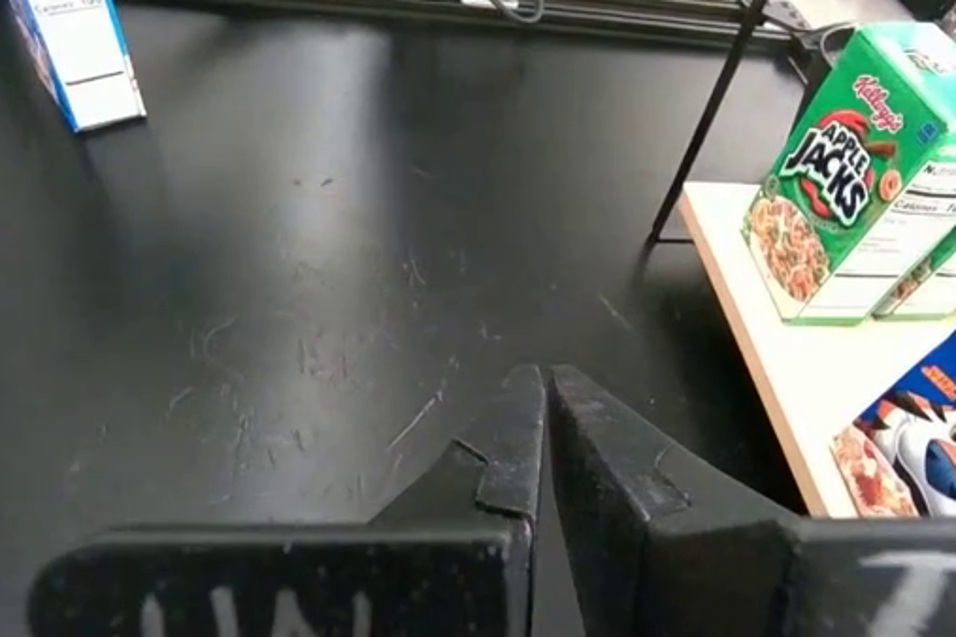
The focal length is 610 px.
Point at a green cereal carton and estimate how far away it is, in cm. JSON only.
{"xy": [913, 130], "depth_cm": 23.2}
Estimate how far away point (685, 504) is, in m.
0.060
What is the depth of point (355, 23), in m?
0.523
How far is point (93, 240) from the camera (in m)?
0.336
